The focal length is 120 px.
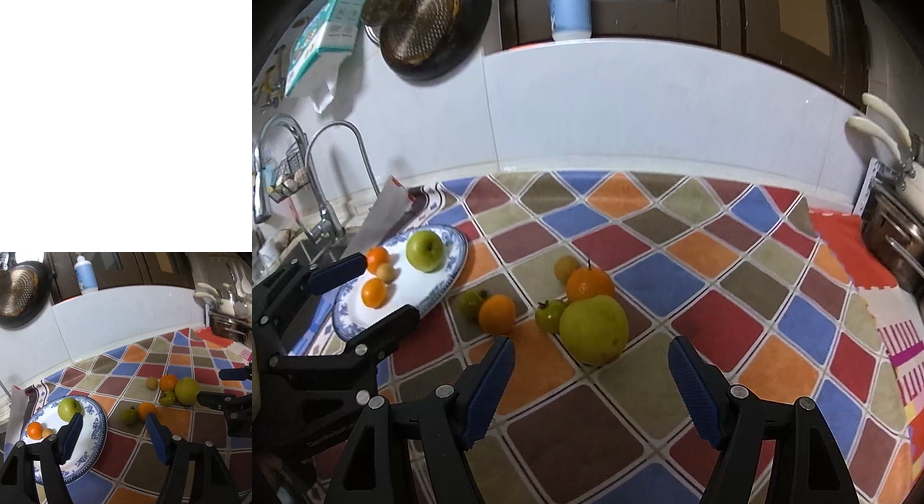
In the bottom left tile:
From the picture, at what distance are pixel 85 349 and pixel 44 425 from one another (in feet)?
0.868

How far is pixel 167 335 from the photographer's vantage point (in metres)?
0.437

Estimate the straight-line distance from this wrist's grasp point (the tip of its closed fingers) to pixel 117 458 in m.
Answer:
0.080

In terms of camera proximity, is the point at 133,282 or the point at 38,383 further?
the point at 133,282

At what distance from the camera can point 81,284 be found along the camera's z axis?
271 millimetres

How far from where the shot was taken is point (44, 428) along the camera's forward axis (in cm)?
20.6

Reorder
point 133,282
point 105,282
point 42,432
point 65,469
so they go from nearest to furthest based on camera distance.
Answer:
point 65,469
point 42,432
point 105,282
point 133,282

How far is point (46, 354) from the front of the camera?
31.6cm

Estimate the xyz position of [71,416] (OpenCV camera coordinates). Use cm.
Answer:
(-9.8, 7.1, 19.4)

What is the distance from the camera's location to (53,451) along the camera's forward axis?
0.177ft

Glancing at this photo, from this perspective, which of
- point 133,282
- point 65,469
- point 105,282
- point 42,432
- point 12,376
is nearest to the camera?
point 65,469

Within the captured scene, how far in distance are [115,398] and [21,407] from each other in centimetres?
29.6

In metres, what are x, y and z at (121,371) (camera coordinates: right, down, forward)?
(-0.012, -0.018, 0.344)

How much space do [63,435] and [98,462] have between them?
11.3 centimetres

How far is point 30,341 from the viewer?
27.0 centimetres

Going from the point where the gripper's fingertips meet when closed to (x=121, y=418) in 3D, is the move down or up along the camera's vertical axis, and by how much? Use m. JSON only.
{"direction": "down", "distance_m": 0.027}

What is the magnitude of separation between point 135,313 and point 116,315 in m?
0.074

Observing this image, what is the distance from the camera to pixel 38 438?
17.2 centimetres

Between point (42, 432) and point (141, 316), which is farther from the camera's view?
point (141, 316)

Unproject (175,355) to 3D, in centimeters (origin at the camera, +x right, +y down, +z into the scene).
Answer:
(16.8, -7.6, 37.1)

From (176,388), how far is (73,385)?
0.925 ft

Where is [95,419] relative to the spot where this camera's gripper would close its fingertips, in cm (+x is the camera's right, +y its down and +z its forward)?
(-4.2, 3.5, 7.7)

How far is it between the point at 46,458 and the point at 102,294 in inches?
16.00

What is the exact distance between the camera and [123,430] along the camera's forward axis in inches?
7.42

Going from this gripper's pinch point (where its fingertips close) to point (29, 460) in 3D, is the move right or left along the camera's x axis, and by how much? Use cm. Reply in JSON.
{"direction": "left", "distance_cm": 4.8}

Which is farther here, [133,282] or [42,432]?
[133,282]

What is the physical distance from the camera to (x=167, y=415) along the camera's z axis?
196 mm
